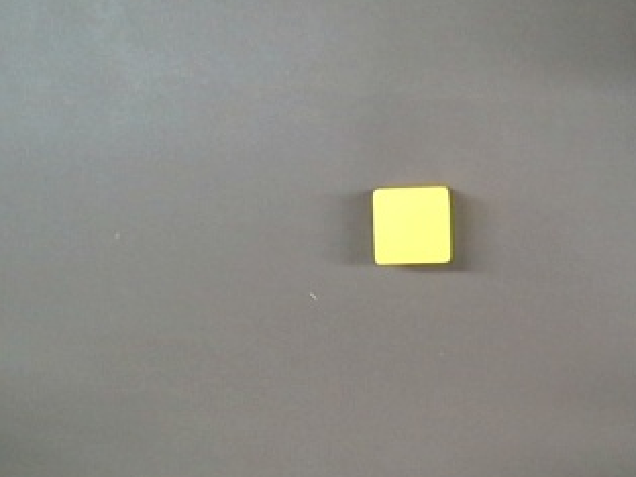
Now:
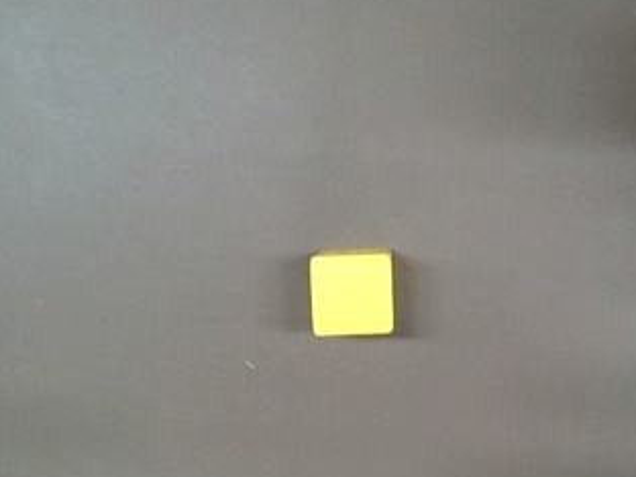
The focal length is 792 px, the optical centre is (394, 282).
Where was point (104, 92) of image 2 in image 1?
[178, 35]
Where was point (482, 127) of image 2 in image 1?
[538, 67]
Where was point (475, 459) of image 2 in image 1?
[528, 389]
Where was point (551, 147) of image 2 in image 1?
[605, 86]
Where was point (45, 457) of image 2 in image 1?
[121, 381]
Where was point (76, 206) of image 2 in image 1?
[151, 144]
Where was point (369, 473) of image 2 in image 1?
[426, 401]
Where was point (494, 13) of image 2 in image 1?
out of view
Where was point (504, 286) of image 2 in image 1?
[557, 221]
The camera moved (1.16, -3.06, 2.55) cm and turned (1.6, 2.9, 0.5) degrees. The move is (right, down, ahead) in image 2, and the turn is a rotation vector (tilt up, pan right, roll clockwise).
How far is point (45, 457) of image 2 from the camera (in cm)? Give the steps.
Match in image 1: (121, 381)
Lens distortion: small
Corrected for the turn = (121, 381) rotated by (-1.6, -2.9, -0.5) degrees = (75, 408)
Shift in y = 408 − 457 = -49 px
Pixels from centre = 408 − 282 = 126 px
Depth = (focal length × move down − pixels from centre × move ahead) ÷ shift = (792 × (-3.06) − 126 × 2.55) ÷ (-49) = (-2423.52 − 321.3) ÷ (-49) = -2744.82 ÷ (-49) = 56.0 cm
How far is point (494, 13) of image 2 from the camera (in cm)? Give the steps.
Match in image 1: out of view, so can't triangulate
Depth ≈ 51.5 cm
